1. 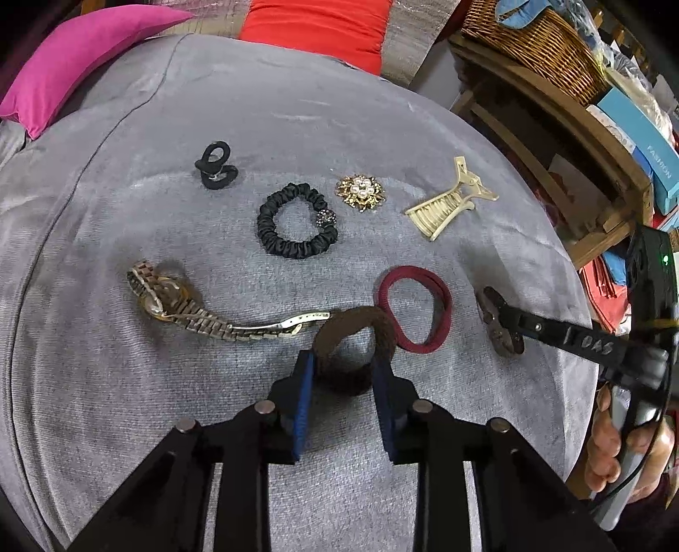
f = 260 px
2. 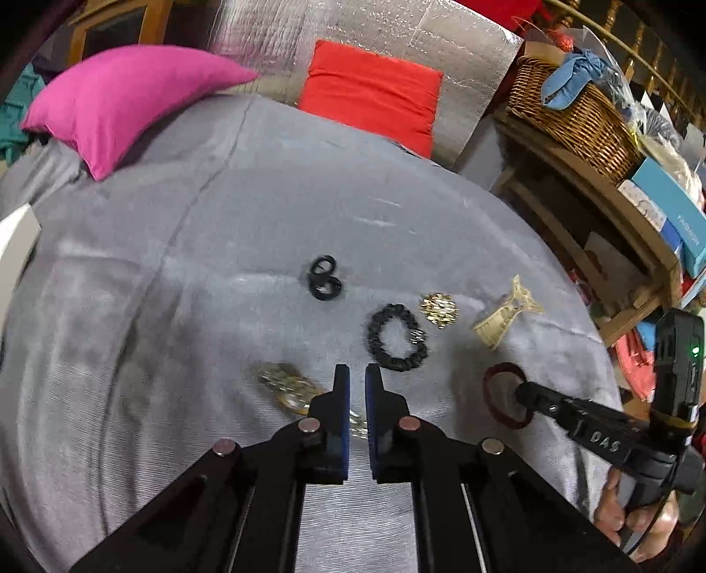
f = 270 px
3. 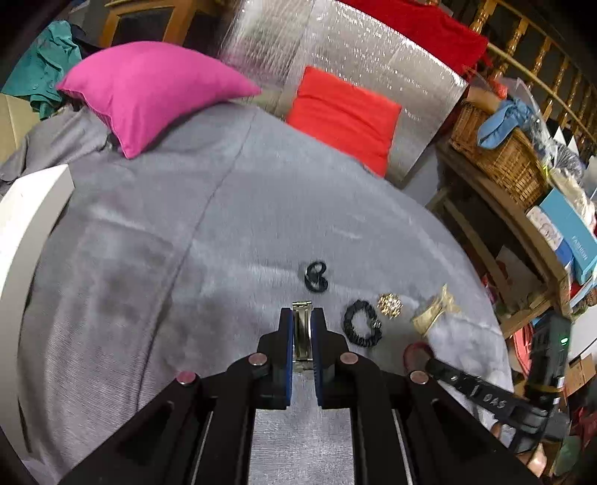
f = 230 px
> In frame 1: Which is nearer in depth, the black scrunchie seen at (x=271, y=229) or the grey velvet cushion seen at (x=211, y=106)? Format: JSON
{"result": "black scrunchie"}
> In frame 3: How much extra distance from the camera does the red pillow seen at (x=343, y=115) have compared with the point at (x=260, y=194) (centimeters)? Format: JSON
{"result_cm": 30.9}
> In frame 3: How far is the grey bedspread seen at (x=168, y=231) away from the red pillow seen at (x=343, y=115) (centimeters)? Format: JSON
{"result_cm": 70.2}
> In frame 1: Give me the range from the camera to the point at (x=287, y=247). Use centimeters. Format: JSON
{"result_cm": 14.9}
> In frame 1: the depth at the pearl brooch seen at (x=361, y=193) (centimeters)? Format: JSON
{"result_cm": 18.6}
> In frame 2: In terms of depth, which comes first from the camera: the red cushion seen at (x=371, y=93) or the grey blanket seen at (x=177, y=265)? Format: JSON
{"result": "grey blanket"}
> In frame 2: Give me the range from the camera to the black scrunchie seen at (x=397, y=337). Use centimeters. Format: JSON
{"result_cm": 22.0}
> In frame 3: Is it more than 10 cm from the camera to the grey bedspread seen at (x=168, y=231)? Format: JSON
{"result": true}
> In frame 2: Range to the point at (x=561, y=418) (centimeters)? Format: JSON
{"result_cm": 13.3}
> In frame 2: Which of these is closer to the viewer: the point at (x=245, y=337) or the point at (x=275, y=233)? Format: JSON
{"result": "point at (x=245, y=337)"}
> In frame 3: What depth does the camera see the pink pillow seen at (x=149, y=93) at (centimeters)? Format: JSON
{"result_cm": 24.5}
